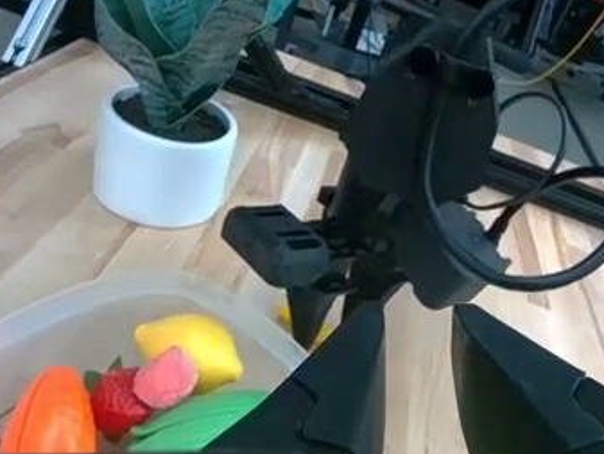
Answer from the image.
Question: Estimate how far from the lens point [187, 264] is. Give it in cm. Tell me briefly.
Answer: From the viewpoint of this photo, point [187, 264] is 42.9 cm away.

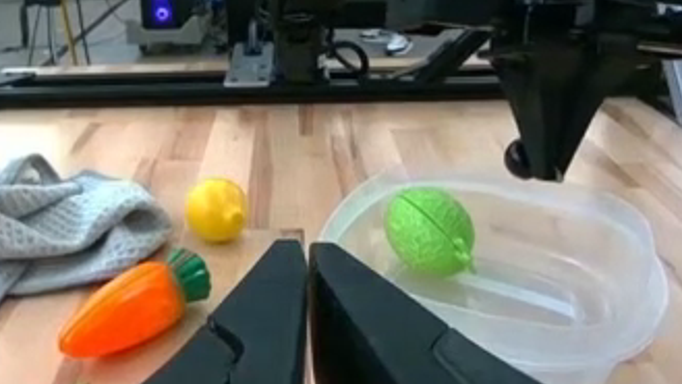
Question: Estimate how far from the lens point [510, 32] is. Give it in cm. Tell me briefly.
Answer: From the viewpoint of this photo, point [510, 32] is 36.7 cm away.

